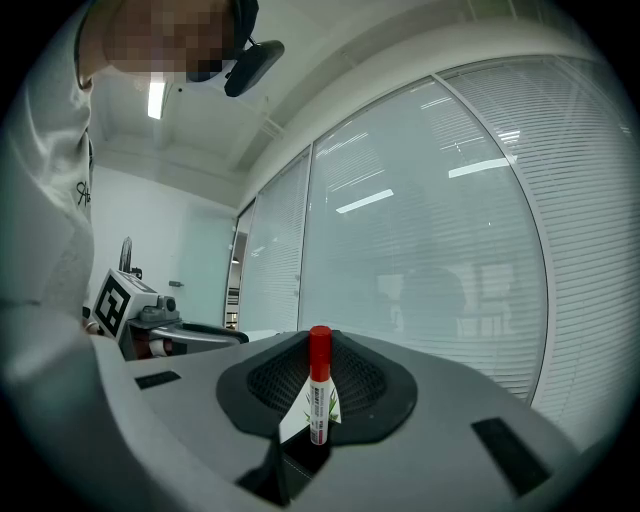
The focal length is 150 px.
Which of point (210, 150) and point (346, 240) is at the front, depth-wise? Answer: point (346, 240)
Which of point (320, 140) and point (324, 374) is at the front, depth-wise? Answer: point (324, 374)
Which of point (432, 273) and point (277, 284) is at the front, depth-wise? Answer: point (432, 273)
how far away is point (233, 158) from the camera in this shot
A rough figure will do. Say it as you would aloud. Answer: two hundred twenty-five centimetres
